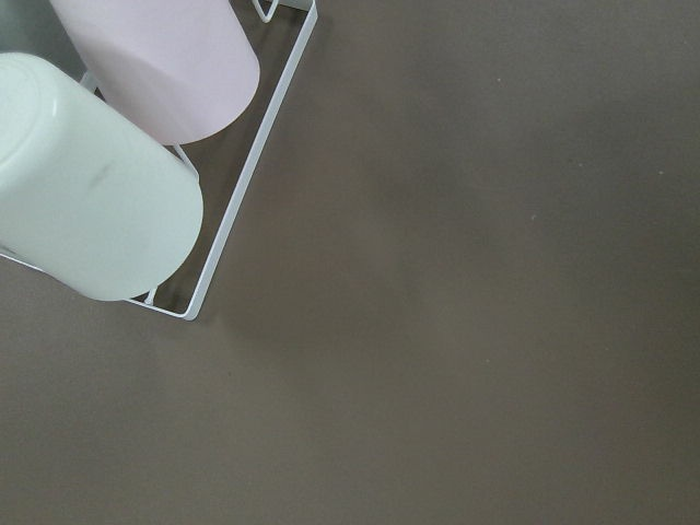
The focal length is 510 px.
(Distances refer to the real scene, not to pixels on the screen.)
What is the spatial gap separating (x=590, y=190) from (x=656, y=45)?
0.380 ft

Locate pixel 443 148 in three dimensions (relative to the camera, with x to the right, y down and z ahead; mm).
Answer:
(60, -75, 327)

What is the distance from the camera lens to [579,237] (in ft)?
1.008

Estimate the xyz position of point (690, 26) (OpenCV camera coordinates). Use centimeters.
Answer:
(22.7, -15.9, 33.7)

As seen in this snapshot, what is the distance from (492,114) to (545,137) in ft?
0.119

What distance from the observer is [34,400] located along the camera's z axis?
0.997 feet

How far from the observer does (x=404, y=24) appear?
0.351m

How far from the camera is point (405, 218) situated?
317mm

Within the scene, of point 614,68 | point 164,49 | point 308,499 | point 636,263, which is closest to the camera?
point 164,49

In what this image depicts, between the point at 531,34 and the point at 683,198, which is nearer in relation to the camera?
the point at 683,198

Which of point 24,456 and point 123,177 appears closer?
point 123,177

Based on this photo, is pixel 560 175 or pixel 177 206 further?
pixel 560 175

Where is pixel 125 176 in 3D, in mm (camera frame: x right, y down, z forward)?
(-84, -33, 190)

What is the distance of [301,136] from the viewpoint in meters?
0.336

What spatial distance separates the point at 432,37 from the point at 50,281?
297 mm

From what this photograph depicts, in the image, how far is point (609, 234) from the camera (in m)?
0.306

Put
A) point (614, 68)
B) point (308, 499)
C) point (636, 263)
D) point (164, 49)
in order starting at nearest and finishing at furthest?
point (164, 49)
point (308, 499)
point (636, 263)
point (614, 68)

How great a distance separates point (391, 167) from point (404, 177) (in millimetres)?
11

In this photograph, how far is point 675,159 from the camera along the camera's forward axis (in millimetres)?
315

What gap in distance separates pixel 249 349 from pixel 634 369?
0.221 meters

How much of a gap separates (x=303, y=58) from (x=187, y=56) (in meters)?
0.155

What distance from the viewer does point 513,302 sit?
0.985ft

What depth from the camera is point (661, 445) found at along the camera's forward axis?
10.89 inches
